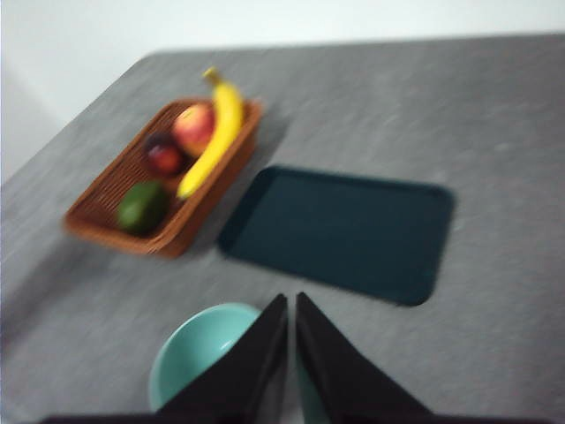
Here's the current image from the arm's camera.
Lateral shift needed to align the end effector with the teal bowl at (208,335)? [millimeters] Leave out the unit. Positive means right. -81
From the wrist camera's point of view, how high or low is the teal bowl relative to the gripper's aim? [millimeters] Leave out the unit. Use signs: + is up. -189
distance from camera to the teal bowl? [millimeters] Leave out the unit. 399
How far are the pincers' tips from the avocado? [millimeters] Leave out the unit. 440
